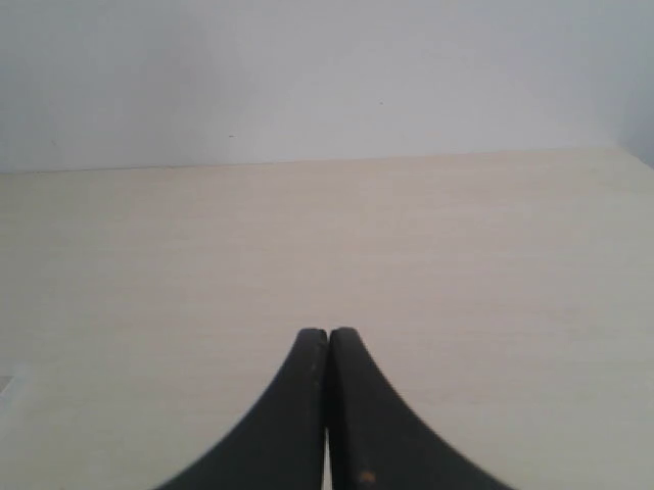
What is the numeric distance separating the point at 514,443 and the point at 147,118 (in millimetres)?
588

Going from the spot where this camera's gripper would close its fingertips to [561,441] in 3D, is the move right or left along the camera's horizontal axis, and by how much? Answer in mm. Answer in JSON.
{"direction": "right", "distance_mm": 146}

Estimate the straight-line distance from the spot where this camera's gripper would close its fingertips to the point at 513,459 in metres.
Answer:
0.242

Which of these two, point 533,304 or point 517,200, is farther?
point 517,200

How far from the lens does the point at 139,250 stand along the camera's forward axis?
524 mm

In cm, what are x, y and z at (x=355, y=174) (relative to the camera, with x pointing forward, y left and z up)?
(67.3, -3.9, 6.9)

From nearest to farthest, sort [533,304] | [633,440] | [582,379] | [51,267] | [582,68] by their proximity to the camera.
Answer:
[633,440] → [582,379] → [533,304] → [51,267] → [582,68]

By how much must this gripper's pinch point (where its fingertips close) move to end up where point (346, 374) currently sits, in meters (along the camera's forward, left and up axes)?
(-0.027, -0.004, 0.004)

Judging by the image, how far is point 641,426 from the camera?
321 millimetres

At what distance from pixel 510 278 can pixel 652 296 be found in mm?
113

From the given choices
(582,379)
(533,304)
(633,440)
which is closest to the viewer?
(633,440)

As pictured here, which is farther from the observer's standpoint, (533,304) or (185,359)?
(533,304)

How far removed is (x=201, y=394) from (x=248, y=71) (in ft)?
1.431

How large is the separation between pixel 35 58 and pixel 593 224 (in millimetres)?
695

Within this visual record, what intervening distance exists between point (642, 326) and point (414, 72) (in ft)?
1.312

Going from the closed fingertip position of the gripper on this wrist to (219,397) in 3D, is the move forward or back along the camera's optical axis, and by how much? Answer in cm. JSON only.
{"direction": "forward", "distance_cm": 23.2}

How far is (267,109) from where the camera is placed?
0.681 m

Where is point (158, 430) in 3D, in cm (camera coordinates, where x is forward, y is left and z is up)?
(33.2, 10.9, -13.4)

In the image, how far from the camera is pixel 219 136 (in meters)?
0.701

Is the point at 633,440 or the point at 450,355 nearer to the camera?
the point at 633,440

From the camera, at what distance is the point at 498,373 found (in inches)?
14.30

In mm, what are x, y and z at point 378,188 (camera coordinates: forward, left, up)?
(630, -66, 46)

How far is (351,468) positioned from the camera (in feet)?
0.223

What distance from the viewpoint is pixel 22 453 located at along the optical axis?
31.9 centimetres

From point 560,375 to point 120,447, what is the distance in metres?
0.300

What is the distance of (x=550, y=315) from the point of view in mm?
413

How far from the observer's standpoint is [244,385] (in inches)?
14.24
